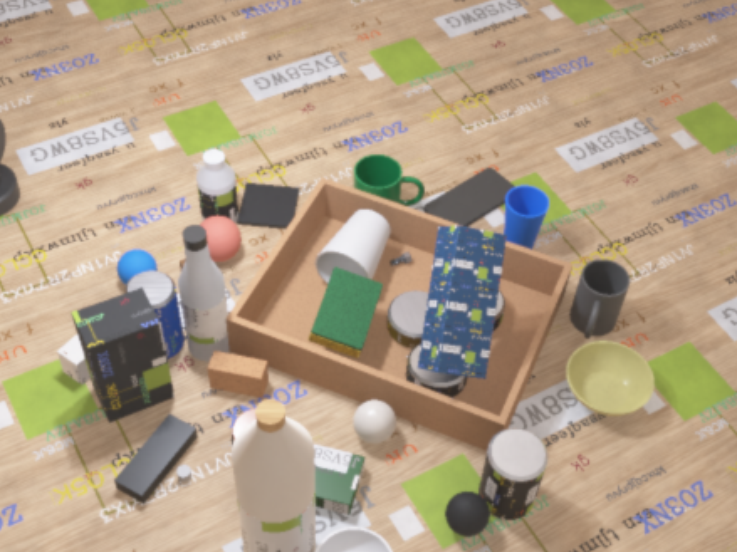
Prompt: At what distance from the camera does the ball at column 375, row 421 appear? Tell me briefly.
Response: It's about 1.38 m away.

Prompt: How far is the can at column 512, row 473 away from the ball at column 375, row 421? Tell me briefly.
Response: My estimate is 0.20 m.

Prompt: Is the can at column 512, row 473 nearer the camera than the phone at column 470, row 198, or is it the reverse? Tell me briefly.
Response: The can, it seems.

Prompt: The spot at column 267, row 423 is it farther from camera than the spot at column 222, row 383? (yes/no)
Response: No

